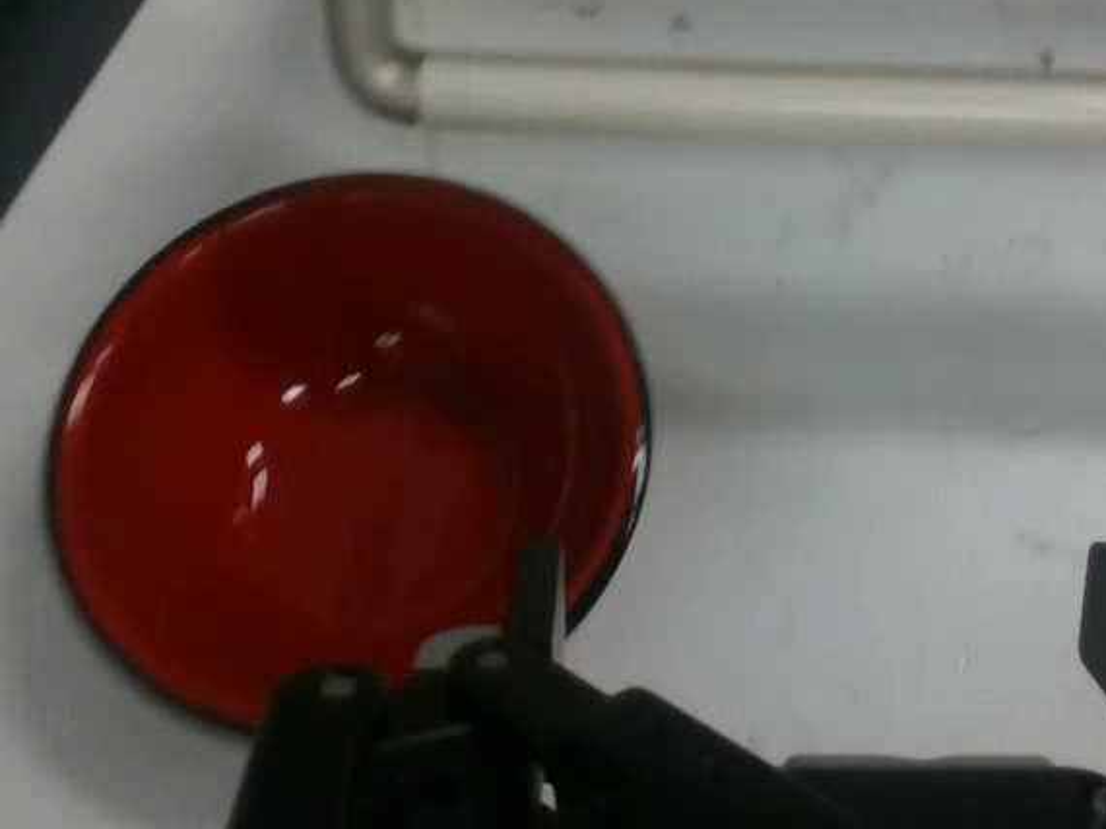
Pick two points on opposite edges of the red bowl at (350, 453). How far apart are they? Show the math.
Physical size: about 15.0 cm
Edges: (52, 527), (631, 339)
Apparent size = sqrt((631 - 52)^2 + (527 - 339)^2) = 609 px
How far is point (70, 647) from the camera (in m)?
0.340
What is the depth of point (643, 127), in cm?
29.5
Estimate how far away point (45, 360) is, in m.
0.376
